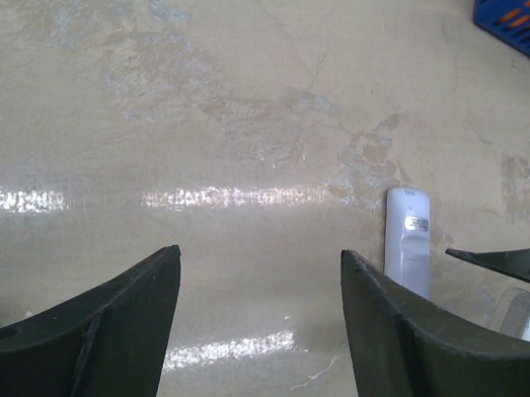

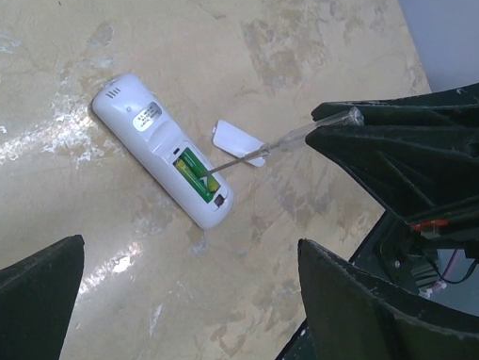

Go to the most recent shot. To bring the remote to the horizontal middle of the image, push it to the right.
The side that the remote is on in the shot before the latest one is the right.
